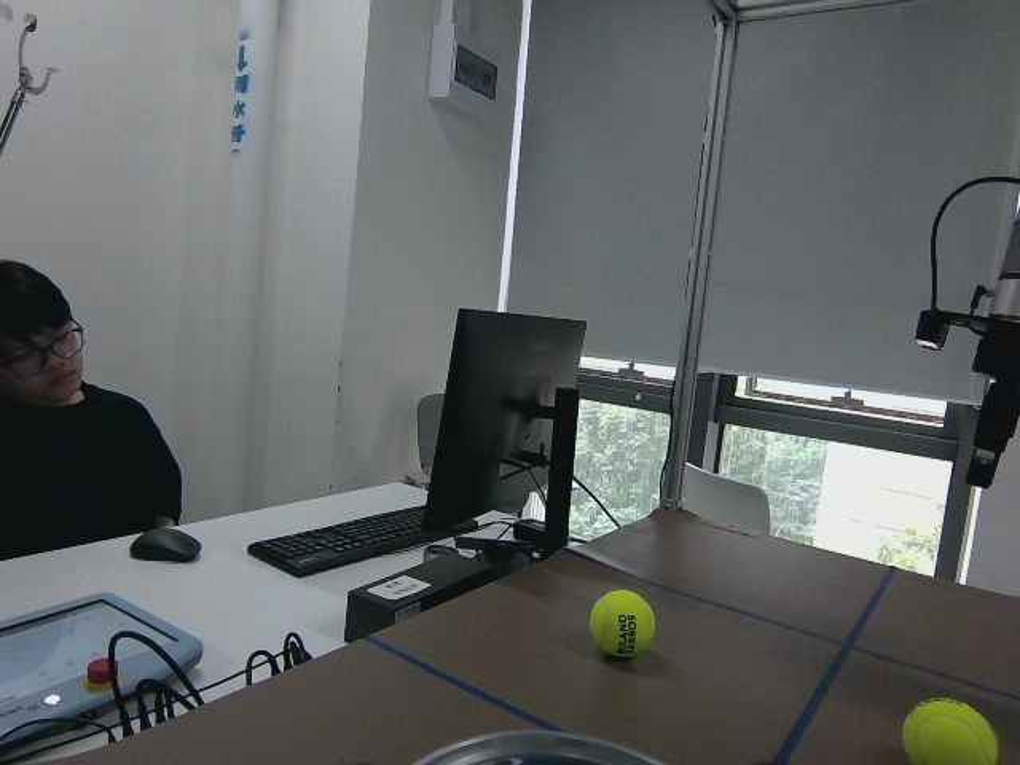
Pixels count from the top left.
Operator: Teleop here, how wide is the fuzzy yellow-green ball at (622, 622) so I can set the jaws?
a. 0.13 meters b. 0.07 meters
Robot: b. 0.07 meters
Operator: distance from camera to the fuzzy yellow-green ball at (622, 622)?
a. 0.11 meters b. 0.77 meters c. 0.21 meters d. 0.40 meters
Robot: b. 0.77 meters
